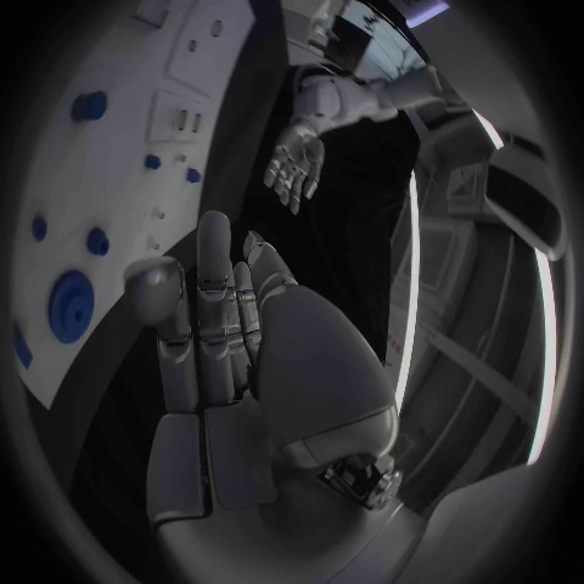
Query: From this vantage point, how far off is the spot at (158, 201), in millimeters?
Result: Approx. 191 mm
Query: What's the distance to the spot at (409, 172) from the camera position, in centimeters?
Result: Approx. 104.9 cm
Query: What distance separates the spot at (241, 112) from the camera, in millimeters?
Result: Approx. 313 mm
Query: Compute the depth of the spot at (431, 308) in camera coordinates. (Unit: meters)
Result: Approx. 1.504 m
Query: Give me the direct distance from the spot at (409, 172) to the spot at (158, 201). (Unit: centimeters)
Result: Approx. 168.3 cm
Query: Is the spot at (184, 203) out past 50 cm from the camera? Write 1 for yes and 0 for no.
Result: 0
